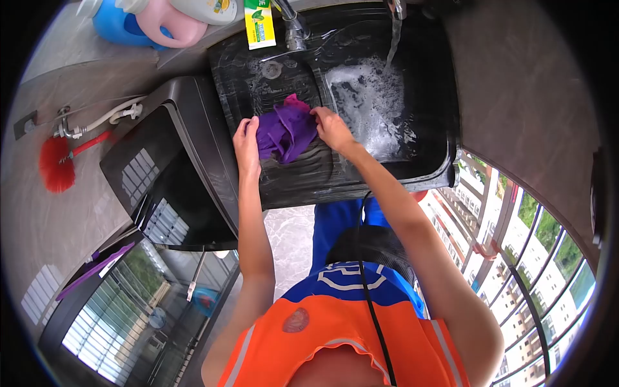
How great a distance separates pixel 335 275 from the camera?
0.311 metres

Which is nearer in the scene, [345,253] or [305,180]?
[345,253]

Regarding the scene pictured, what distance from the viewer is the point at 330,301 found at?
24.6 cm

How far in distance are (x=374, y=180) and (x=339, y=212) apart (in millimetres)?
314

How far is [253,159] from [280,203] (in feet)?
0.859

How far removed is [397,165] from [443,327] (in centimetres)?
59.1

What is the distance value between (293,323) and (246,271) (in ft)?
0.679

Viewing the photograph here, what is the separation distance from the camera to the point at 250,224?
393 millimetres

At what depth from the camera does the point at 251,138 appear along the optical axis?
1.196 ft

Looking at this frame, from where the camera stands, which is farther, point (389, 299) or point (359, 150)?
point (359, 150)

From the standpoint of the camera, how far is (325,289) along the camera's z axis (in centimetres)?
27.7

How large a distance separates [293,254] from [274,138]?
155.0cm

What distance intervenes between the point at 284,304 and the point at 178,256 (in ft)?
9.034

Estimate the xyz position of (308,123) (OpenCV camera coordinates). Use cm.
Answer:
(1.3, -19.7, 50.8)

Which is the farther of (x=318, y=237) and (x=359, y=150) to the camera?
(x=318, y=237)

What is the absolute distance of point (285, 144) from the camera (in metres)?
0.471

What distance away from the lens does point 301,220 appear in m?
1.591

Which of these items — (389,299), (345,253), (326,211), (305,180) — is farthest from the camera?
(326,211)

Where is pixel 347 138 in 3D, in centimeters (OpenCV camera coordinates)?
(10.2, -13.6, 43.8)

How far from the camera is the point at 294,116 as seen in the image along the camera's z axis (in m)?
0.447

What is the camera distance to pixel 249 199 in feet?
1.284

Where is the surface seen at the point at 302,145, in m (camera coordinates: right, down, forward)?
(-0.002, -0.144, 0.540)

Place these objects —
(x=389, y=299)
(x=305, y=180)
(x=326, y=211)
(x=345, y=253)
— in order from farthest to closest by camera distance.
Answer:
1. (x=326, y=211)
2. (x=305, y=180)
3. (x=345, y=253)
4. (x=389, y=299)
